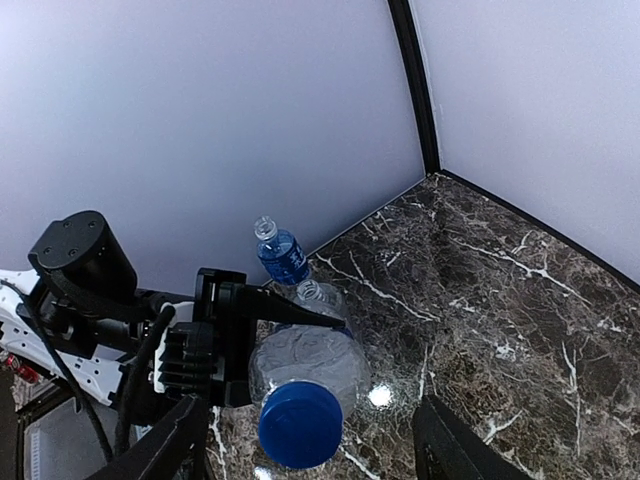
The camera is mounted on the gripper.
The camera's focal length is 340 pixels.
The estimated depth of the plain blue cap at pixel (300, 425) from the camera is 108 millimeters.
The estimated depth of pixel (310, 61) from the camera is 553 millimeters.
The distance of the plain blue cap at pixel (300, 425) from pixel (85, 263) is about 166 millimeters.
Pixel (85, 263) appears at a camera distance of 185 millimeters.
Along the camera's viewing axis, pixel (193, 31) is 440 millimeters out.
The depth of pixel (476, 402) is 390 millimeters.
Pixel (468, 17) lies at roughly 456 millimeters from the camera.
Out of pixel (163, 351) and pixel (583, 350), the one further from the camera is pixel (583, 350).
